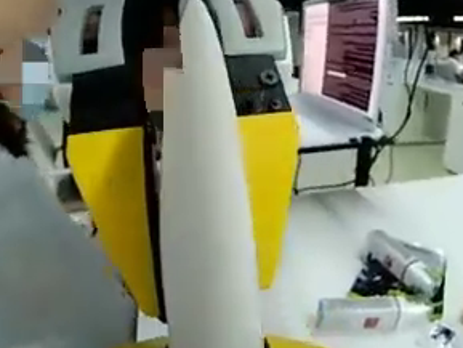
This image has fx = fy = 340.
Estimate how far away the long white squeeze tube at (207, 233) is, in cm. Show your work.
Real size ≈ 2.1 cm
Edge pixels: (161, 238), (252, 230)
Size in pixels = √((252 − 161)² + (238 − 230)²) = 91 px
Distance = focal length × real size / size in pixels = 340 × 2.1 / 91 = 7.8 cm
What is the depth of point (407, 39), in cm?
462.1
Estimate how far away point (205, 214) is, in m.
0.073
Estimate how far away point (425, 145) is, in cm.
346.0
